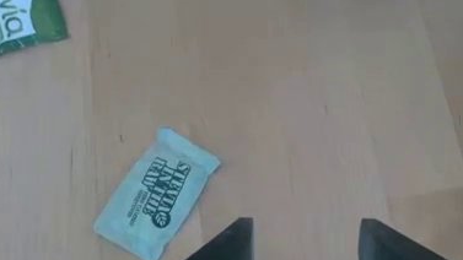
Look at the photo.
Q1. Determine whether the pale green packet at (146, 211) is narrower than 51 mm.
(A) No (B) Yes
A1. B

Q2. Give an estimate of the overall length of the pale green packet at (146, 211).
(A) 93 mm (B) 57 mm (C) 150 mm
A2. B

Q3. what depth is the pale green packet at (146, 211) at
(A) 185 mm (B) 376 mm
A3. A

